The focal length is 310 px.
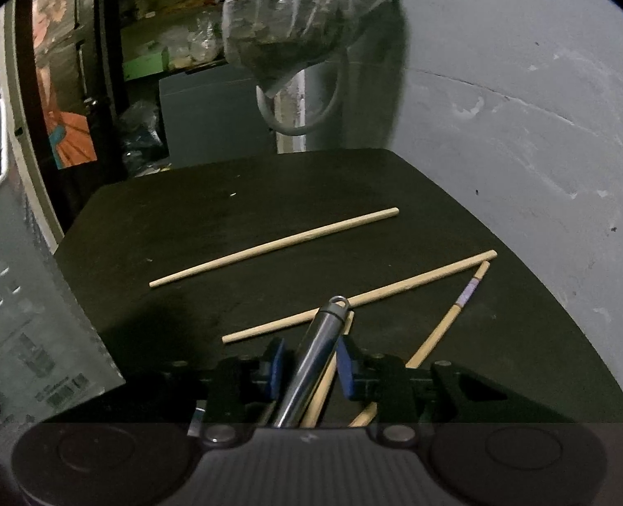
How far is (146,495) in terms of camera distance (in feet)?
0.097

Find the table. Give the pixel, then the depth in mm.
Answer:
(224, 232), 278 mm

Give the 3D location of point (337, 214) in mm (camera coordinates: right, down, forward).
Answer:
(26, -39, 303)

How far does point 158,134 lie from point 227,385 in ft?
5.434

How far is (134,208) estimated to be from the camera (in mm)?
327

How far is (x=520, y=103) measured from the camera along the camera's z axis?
0.208 metres

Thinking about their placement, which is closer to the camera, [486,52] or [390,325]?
[390,325]

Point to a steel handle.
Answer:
[318,343]

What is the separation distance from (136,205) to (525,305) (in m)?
0.425

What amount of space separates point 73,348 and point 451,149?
396 millimetres

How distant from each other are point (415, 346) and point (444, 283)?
69 millimetres

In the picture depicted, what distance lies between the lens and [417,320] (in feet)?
0.638

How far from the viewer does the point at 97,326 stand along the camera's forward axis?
0.186m

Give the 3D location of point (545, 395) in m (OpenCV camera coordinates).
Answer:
(0.151, 0.089, 0.137)

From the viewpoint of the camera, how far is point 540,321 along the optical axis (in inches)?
7.32

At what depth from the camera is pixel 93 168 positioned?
121.1cm

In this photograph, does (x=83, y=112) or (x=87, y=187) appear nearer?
(x=83, y=112)

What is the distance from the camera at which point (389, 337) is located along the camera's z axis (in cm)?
18.3

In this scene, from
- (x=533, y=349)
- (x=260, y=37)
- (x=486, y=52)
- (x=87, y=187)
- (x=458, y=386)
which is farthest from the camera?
(x=87, y=187)
